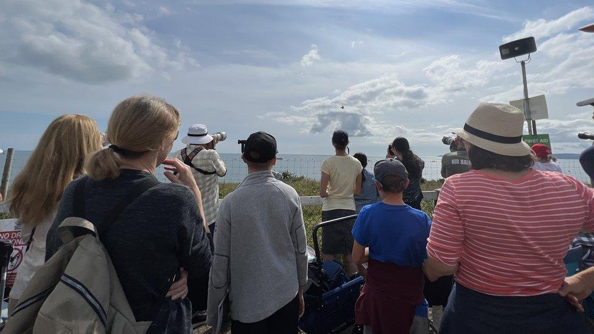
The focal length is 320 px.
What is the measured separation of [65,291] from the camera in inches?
43.0

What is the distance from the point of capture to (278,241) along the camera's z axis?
211 cm

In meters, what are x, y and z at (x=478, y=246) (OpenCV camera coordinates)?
(0.86, 0.38, 1.49)

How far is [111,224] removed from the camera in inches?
49.3

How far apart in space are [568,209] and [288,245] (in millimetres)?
1516

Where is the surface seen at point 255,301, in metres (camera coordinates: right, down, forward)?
(-0.26, 0.86, 2.02)

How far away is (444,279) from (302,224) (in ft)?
4.60

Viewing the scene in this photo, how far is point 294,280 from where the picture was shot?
85.6 inches

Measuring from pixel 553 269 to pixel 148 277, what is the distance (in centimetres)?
181

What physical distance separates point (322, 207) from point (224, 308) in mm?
2459

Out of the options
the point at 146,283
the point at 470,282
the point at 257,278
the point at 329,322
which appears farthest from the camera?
the point at 329,322

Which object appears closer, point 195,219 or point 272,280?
point 195,219

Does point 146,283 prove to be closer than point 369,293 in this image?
Yes

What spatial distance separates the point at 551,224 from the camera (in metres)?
1.41

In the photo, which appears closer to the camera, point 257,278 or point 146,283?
point 146,283

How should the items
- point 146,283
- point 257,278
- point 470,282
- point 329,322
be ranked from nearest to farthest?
point 146,283 < point 470,282 < point 257,278 < point 329,322

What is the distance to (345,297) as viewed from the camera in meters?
2.73

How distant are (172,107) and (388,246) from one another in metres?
1.65

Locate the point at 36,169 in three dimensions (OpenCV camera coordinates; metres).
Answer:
(-1.46, 0.01, 1.77)

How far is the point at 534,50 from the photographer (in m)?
5.72

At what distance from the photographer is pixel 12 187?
176 cm

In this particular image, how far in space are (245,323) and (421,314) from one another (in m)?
1.27

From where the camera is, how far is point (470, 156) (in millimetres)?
1641
